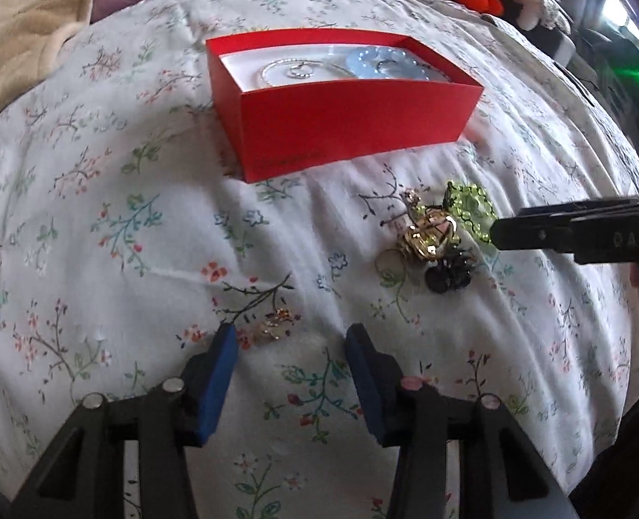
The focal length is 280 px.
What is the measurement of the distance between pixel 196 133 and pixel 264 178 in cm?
5.9

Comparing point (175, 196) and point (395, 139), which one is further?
point (395, 139)

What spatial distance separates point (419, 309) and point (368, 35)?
0.211 m

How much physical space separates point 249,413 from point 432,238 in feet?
0.388

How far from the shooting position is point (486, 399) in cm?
6.4

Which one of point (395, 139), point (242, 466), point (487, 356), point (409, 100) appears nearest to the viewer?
point (242, 466)

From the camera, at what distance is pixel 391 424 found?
6.1 centimetres

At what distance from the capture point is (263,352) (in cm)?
10.9

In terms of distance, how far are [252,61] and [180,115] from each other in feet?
0.205

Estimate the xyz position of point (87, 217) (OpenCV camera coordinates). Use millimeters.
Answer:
(-133, -25, 120)

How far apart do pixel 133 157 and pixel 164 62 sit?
15.3cm

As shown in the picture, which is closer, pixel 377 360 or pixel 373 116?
pixel 377 360

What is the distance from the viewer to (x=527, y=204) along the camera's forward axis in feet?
0.582

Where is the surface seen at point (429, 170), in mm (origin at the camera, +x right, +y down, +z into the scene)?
(75, -60, 173)

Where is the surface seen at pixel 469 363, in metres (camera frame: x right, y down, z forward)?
(0.075, 0.050, 0.117)

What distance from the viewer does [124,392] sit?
0.089 metres

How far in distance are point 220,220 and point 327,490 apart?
0.133 metres

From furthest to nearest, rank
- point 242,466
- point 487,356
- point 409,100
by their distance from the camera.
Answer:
point 409,100
point 487,356
point 242,466

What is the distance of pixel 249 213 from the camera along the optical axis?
0.137m

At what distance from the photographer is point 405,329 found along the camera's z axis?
0.407 feet

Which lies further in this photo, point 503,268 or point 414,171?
point 414,171

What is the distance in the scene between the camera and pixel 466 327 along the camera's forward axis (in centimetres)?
12.5

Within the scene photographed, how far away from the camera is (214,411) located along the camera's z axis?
0.238 feet
